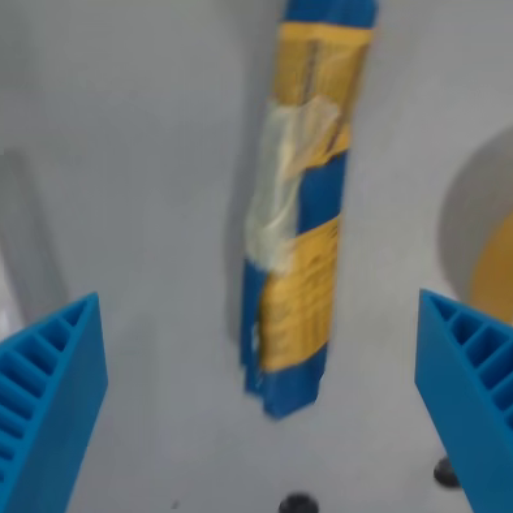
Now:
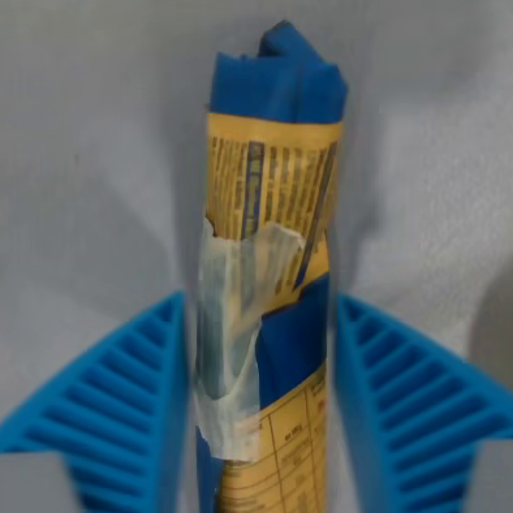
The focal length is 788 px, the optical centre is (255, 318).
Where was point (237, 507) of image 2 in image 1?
[273, 309]
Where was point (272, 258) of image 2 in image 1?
[316, 124]
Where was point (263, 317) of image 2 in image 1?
[304, 169]
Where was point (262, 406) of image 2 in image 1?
[297, 234]
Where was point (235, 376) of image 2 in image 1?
[281, 208]
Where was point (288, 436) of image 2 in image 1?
[312, 262]
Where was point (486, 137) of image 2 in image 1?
[463, 60]
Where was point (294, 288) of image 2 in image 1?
[325, 153]
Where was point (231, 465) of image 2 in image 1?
[270, 278]
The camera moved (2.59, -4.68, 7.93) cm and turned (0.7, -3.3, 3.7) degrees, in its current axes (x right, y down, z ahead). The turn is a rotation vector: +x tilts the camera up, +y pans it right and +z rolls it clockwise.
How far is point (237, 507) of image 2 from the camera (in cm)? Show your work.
Match in image 1: (273, 309)
Lens distortion: small
Corrected for the turn = (273, 309) rotated by (-0.7, 3.3, -3.7) degrees = (318, 316)
Parallax in y = 316 - 507 = -191 px
Pixels from centre = 316 - 318 = -2 px
Depth = (focal length * move down - pixels from centre * move ahead) / parallax = (788 * (-4.68) - (-2) * 7.93) / (-191) = (-3687.84 - (-15.86)) / (-191) = -3671.98 / (-191) = 19.2 cm
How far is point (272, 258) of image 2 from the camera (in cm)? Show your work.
Match in image 1: (316, 124)
Lens distortion: small
Corrected for the turn = (316, 124) rotated by (-0.7, 3.3, -3.7) degrees = (349, 128)
Parallax in y = 128 - 258 = -130 px
Pixels from centre = 128 - 318 = -190 px
Depth = (focal length * move down - pixels from centre * move ahead) / parallax = (788 * (-4.68) - (-190) * 7.93) / (-130) = (-3687.84 - (-1506.7)) / (-130) = -2181.14 / (-130) = 16.8 cm
